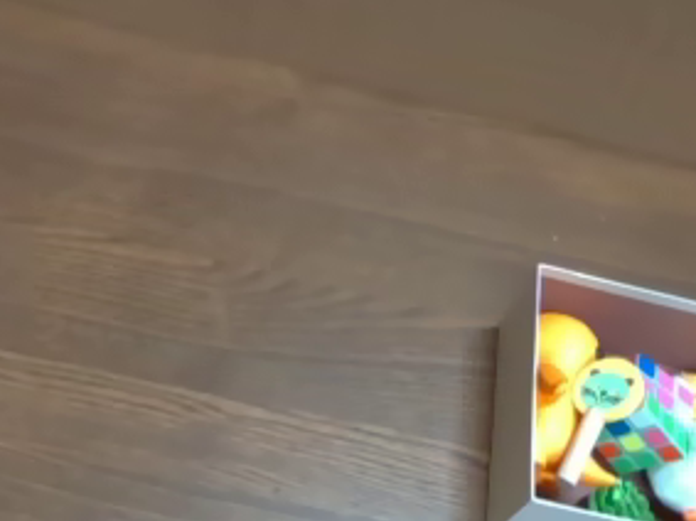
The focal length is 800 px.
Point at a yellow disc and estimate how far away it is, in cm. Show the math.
Location: (608, 382)
Endpoints: (586, 367), (631, 412)
Size in the image = √((631 − 586)² + (412 − 367)²) = 64 px
True size ≈ 4.5 cm
Distance = focal length × true size ÷ size in the image = 800 × 4.5 ÷ 64 = 56.2 cm
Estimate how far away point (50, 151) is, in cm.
68.7
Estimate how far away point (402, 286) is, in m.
0.682
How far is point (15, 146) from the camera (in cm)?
68.2
